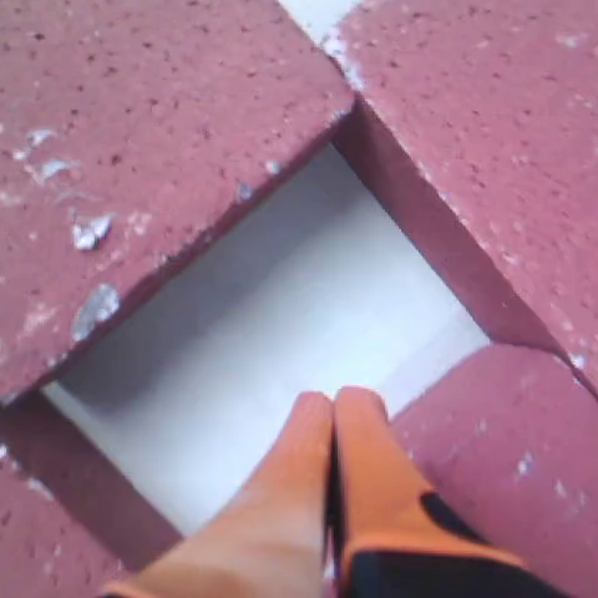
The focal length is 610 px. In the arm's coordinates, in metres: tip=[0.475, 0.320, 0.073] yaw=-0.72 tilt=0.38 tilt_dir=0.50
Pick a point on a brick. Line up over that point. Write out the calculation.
Brick: at (118, 130)
Going straight down, the gripper lands at: (298, 366)
Offset right in the picture ≈ -0.050 m
Offset up in the picture ≈ 0.066 m
Picture right, in the arm's axes = (cos(yaw), sin(yaw)) = (cos(-0.72), sin(-0.72)) = (0.752, -0.659)
Picture up, in the arm's axes = (-sin(yaw), cos(yaw)) = (0.659, 0.752)
Move = offset right * picture right + offset up * picture up = -0.050 * (0.752, -0.659) + 0.066 * (0.659, 0.752) = (0.006, 0.083) m
New position = tip + move = (0.475, 0.320) + (0.006, 0.083) = (0.481, 0.403) m
Distance to move = sqrt(0.006^2 + 0.083^2) = 0.083 m
Lined up before moving (within 0.02 m)? 0.083 >= 0.02, so no
